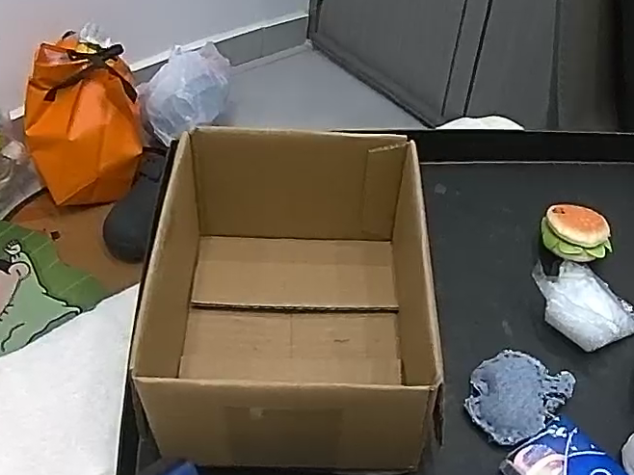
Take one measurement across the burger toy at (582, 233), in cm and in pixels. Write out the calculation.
True size ≈ 5.2 cm
Edge pixels: (541, 233), (610, 233)
Size in the image = 610 − 541 = 69 px
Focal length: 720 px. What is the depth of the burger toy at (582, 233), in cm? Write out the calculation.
Distance = focal length × true size / size in the image = 720 × 5.2 / 69 = 54.3 cm
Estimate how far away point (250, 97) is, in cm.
147.1
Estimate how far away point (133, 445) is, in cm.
37.8
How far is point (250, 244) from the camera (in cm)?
50.5
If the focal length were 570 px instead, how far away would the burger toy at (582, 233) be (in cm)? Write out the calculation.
Distance = focal length × true size / size in the image = 570 × 5.2 / 69 = 43.0 cm
